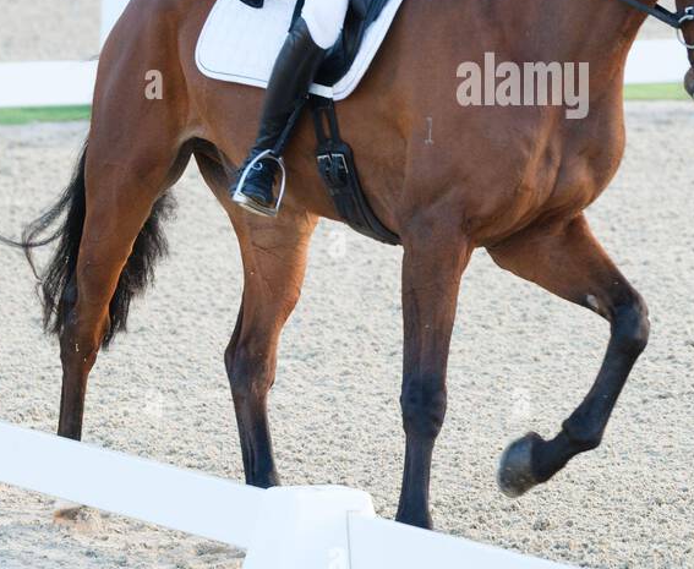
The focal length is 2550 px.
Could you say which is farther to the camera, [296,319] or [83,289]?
[296,319]

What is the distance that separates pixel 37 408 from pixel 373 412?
40.6 inches

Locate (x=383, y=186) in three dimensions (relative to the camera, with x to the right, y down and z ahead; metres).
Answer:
(0.10, -0.26, 6.70)

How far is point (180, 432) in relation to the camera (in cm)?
769

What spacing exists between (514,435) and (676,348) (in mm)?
1049

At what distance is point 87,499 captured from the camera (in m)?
6.31

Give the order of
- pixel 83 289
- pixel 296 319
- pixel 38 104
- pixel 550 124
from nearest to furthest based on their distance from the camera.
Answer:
pixel 550 124 < pixel 83 289 < pixel 296 319 < pixel 38 104

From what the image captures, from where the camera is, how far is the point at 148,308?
9.15 metres

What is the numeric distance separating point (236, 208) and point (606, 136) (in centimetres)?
123

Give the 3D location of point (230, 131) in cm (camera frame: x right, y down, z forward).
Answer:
(-32, -42, 704)

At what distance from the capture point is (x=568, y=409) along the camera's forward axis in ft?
25.2

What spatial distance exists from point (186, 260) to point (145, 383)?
162 cm

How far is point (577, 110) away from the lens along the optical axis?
6.38 m

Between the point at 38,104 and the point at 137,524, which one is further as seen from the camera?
the point at 38,104

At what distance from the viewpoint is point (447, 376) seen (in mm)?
7802

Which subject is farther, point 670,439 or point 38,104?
point 38,104

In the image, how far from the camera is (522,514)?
6.85 metres

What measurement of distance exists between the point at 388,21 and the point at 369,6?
0.22 ft

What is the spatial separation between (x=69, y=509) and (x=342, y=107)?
1363 mm

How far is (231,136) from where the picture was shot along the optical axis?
7.05 metres

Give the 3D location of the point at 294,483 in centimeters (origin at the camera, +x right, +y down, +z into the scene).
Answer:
(-15, 56, 720)

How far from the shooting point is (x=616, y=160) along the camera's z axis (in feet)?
21.4

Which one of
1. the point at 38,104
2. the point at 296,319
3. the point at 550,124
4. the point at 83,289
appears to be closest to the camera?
the point at 550,124
